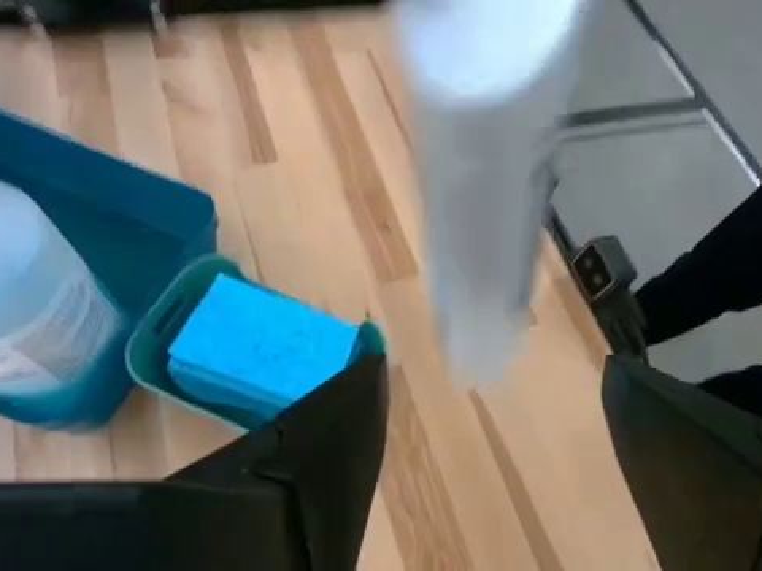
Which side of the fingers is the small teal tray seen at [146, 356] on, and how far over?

Left by 0.211 m.

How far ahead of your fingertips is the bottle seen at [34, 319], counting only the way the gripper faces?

Around 0.138 m.

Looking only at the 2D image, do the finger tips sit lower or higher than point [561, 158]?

Lower.

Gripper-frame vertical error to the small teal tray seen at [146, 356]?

Down by 0.097 m.

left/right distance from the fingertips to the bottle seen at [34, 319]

Left by 0.222 m.

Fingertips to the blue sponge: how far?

Around 0.259 m.

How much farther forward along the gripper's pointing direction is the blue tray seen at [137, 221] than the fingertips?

Around 0.320 m.

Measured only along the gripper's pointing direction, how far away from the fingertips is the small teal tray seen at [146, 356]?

Around 0.199 m.

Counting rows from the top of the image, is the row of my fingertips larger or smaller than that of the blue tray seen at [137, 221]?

Larger.

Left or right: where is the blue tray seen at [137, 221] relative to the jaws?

Left.

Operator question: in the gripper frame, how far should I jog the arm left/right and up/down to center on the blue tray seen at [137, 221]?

Left by 0.275 m, down by 0.035 m.

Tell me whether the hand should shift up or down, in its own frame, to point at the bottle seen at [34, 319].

Down.

